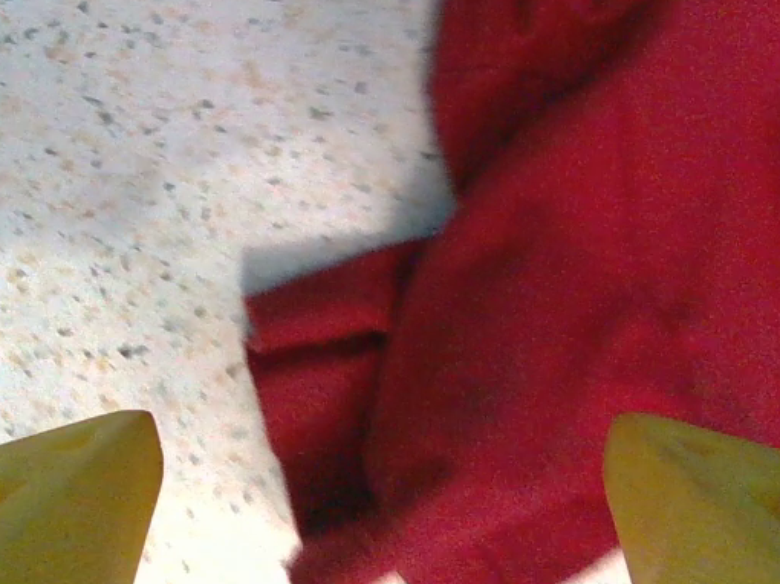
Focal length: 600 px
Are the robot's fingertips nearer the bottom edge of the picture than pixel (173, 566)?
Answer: no
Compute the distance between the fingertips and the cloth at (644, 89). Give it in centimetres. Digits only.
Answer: 14.1
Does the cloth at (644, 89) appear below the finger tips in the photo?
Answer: no
